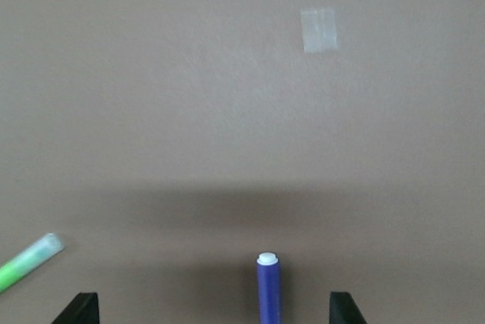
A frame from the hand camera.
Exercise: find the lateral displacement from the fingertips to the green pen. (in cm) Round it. left by 14
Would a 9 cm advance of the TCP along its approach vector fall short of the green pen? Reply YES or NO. YES
